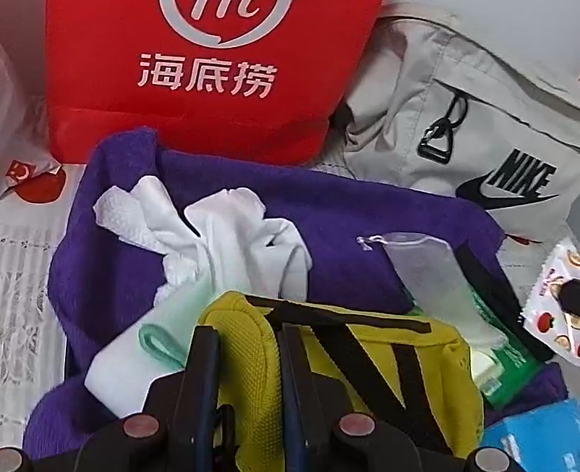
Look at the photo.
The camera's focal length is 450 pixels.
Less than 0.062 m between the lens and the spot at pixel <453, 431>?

no

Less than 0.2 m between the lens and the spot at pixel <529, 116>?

no

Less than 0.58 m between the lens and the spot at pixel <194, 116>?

yes

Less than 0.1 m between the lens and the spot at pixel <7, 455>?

yes

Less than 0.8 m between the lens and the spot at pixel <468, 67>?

yes

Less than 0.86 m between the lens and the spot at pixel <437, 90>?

yes

